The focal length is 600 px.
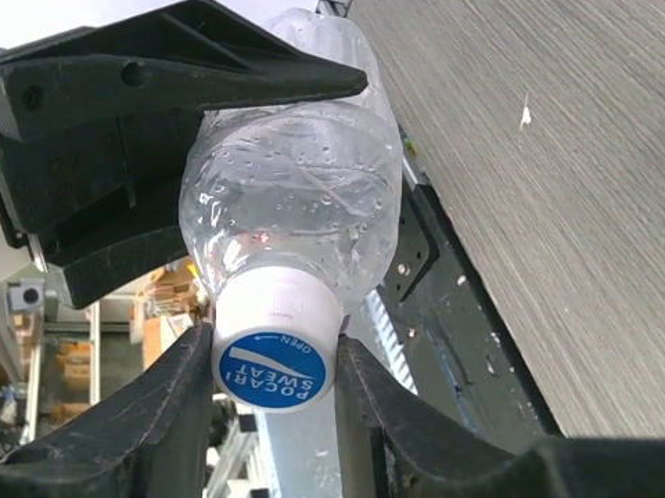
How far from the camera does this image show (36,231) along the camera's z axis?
0.666ft

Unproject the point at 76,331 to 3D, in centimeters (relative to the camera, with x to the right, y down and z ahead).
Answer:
(-177.4, 57.1, 400.1)

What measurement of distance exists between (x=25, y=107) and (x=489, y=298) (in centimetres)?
33.6

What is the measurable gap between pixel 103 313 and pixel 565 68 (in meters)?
4.319

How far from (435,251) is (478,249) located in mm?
47

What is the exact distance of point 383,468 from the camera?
7.4 cm

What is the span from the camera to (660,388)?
302mm

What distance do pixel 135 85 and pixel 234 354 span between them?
0.108 metres

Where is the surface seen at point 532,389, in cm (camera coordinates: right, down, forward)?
(12.5, 8.9, 38.4)

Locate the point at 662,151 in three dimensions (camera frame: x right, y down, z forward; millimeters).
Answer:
(164, -48, 312)

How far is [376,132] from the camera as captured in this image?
0.676 ft

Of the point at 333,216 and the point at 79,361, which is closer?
the point at 333,216

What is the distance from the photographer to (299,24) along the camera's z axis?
0.266m

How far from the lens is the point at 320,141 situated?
185 millimetres

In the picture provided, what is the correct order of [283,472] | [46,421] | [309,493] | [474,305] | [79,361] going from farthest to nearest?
[79,361] > [46,421] > [283,472] > [309,493] > [474,305]

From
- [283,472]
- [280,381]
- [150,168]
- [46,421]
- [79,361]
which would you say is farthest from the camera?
[79,361]

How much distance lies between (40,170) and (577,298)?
0.291 meters

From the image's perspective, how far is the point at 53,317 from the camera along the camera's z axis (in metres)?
3.962

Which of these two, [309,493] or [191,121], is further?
[309,493]

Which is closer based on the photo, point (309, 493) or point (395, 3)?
point (395, 3)

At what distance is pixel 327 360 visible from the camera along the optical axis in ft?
0.438

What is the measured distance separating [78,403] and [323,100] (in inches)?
160.13

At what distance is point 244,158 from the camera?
17.6cm
